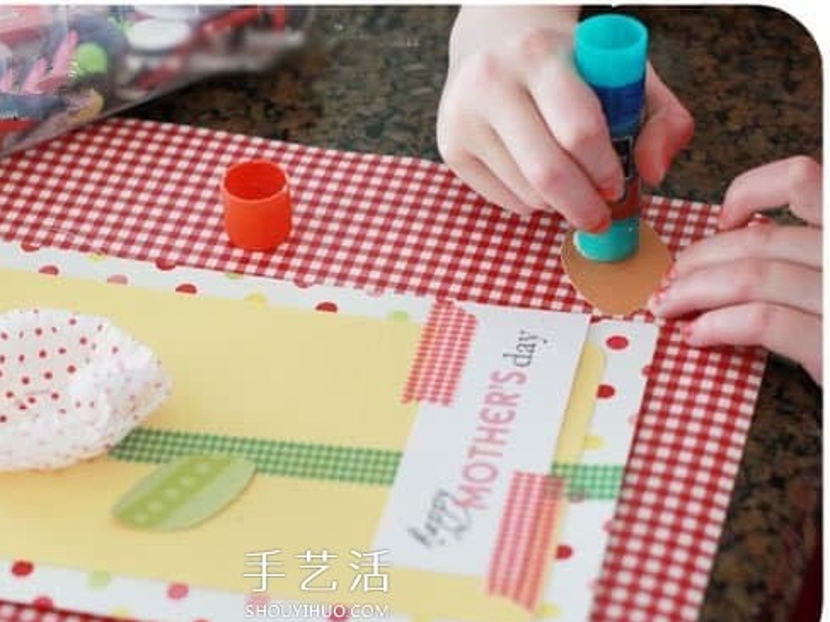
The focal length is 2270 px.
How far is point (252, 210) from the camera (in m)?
0.776
